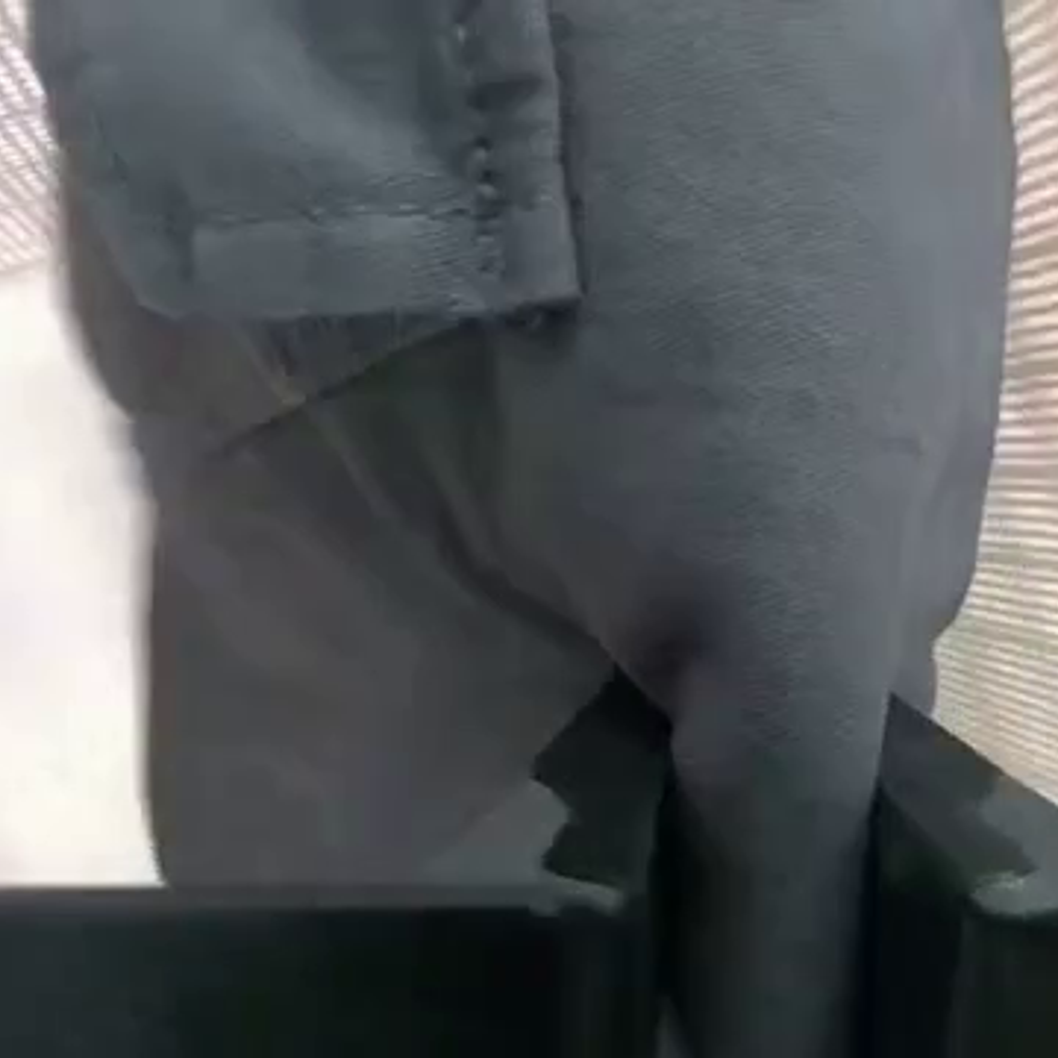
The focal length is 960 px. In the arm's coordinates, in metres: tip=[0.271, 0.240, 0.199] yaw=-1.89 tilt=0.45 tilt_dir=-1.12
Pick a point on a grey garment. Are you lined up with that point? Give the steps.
Grey garment: at (780, 706)
Where the gripper would land: (482, 573)
Error right in the picture ~ -0.011 m (measured parallel to the ground, though from here the point appears right of the landing spot)
Error up in the picture ~ 0.007 m (measured parallel to the ground, though from here the point appears below the landing spot)
Picture right, in the arm's axes = (cos(yaw), sin(yaw)) = (cos(-1.89), sin(-1.89)) = (-0.314, -0.949)
Picture up, in the arm's axes = (-sin(yaw), cos(yaw)) = (0.949, -0.314)
Move = error right * picture right + error up * picture up = -0.011 * (-0.314, -0.949) + 0.007 * (0.949, -0.314) = (0.010, 0.008) m
Goal = tip + move = (0.271, 0.240) + (0.010, 0.008) = (0.281, 0.248) m
Length of the move = sqrt(0.010**2 + 0.008**2) = 0.013 m
Lined up (within 0.02 m)? 0.013 < 0.02, so yes
